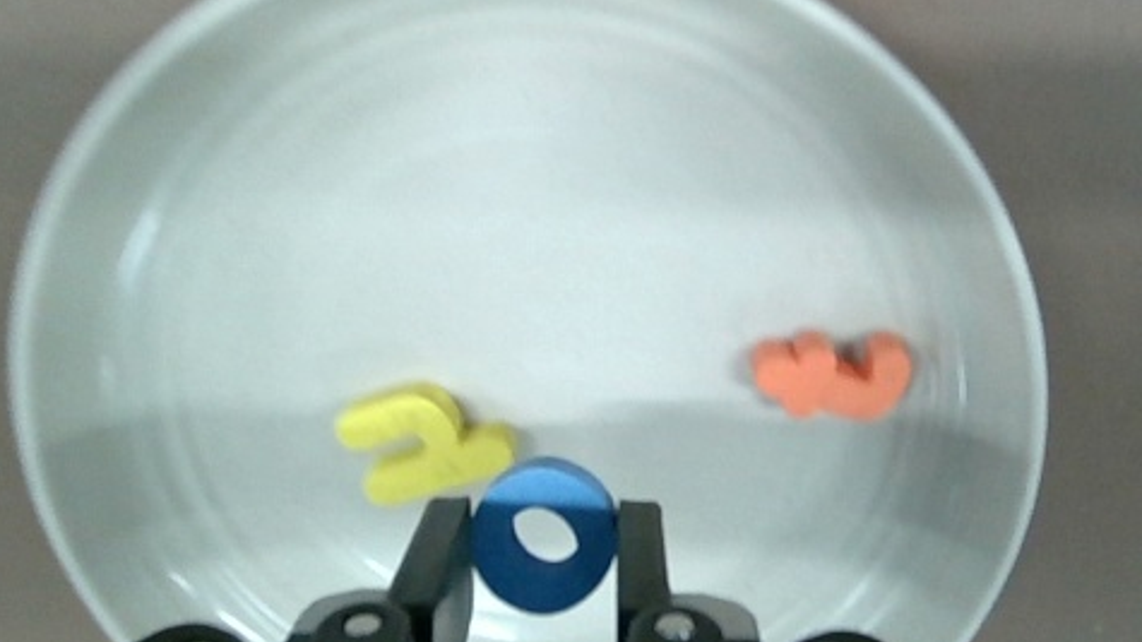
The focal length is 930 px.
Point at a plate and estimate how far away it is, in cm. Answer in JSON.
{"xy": [520, 157], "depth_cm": 18.4}
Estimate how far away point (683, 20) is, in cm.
16.7
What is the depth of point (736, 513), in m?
0.205
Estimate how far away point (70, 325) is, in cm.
18.1
